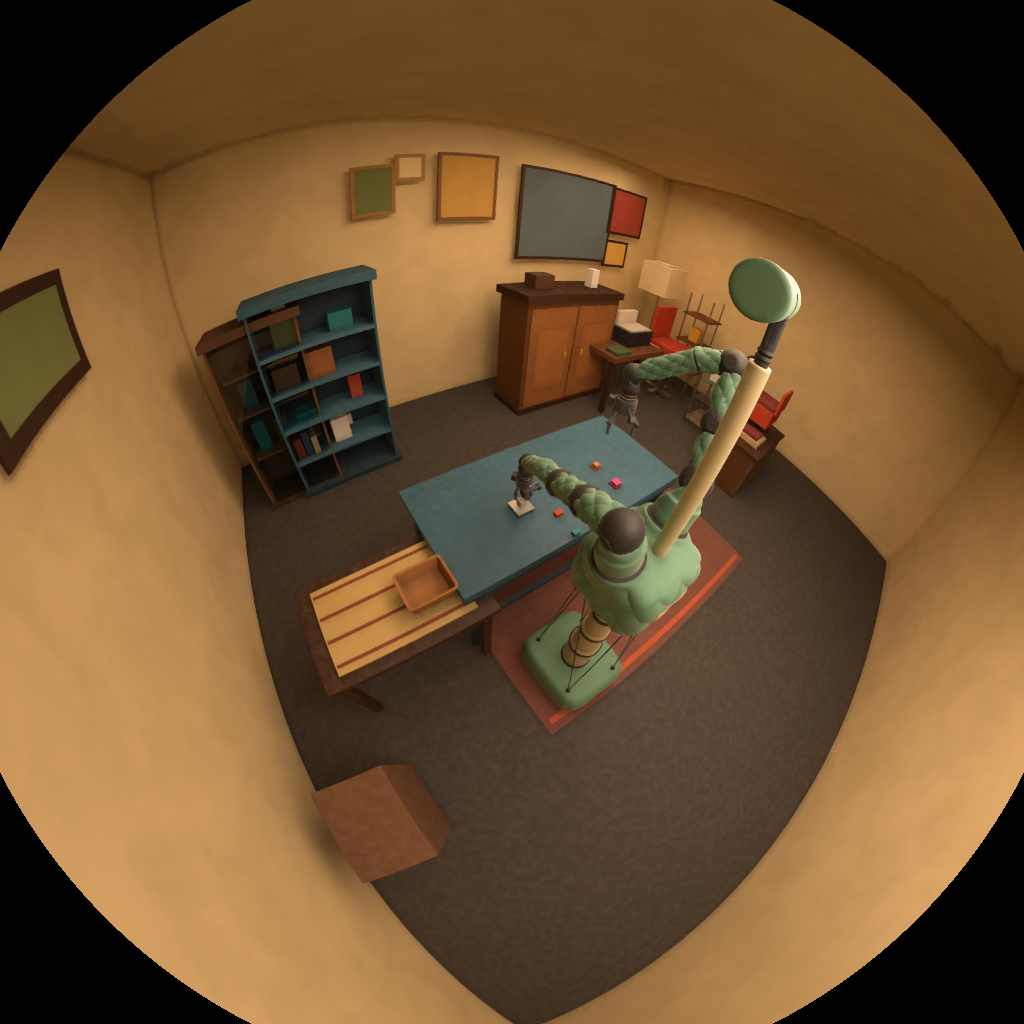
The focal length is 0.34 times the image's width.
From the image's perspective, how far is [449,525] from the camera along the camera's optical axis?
1.651m

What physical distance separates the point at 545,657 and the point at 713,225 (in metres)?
5.456

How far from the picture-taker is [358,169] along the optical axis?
62.66 inches

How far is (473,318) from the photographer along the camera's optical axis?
3.430 metres

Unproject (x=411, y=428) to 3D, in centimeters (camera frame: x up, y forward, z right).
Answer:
(85.8, 339.0, -103.3)

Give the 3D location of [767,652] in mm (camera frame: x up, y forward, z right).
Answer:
(-1086, 2014, 1975)

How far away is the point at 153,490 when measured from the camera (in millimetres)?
1082

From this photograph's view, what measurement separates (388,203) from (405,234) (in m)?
0.387

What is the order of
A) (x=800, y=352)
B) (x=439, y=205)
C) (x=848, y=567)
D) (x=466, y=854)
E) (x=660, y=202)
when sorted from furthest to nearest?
(x=660, y=202) → (x=800, y=352) → (x=848, y=567) → (x=439, y=205) → (x=466, y=854)

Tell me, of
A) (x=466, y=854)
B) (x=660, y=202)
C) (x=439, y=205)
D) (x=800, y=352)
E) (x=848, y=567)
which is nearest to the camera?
(x=466, y=854)

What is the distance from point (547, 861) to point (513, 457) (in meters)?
2.358

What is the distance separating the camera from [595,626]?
1.385m

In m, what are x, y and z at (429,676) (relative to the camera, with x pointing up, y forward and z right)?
(-0.986, 1.878, -0.495)

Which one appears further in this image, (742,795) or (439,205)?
(439,205)

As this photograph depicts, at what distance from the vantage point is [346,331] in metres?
1.997

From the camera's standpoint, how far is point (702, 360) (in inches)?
33.08

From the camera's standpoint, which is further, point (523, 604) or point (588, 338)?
point (588, 338)

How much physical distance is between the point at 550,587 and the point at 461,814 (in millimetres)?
1572

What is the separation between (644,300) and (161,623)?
648.3cm

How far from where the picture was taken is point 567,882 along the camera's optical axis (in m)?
1.083

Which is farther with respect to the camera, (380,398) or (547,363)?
(547,363)

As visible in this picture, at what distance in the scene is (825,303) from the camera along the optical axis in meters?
2.338

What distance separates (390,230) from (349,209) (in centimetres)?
45.0
